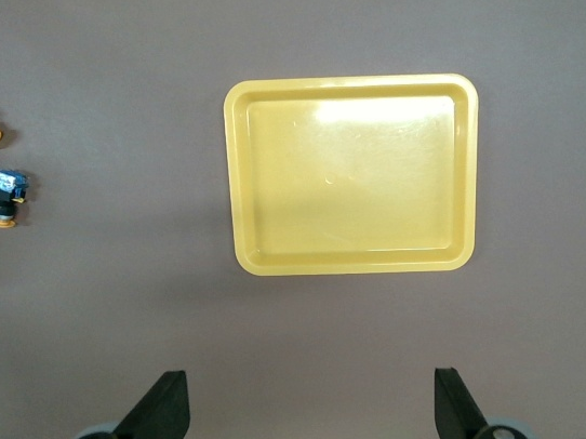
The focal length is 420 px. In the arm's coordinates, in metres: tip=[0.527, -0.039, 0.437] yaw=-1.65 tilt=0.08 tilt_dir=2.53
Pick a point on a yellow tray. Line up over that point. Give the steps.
Yellow tray: pixel (353, 169)
Going straight down, the gripper lands at: (341, 210)
Error right in the picture ≈ 0.017 m
Error up in the picture ≈ 0.059 m
Picture right, in the arm's axes = (cos(yaw), sin(yaw)) = (cos(-1.65), sin(-1.65)) = (-0.079, -0.997)
Picture up, in the arm's axes = (-sin(yaw), cos(yaw)) = (0.997, -0.079)
Move = error right × picture right + error up × picture up = 0.017 × (-0.079, -0.997) + 0.059 × (0.997, -0.079) = (0.057, -0.022) m
New position = tip + move = (0.527, -0.039) + (0.057, -0.022) = (0.584, -0.061) m
Length of the move = √(0.057² + (-0.022)²) = 0.061 m
Lined up before the move (within 0.02 m)? 0.061 ≥ 0.02, so no
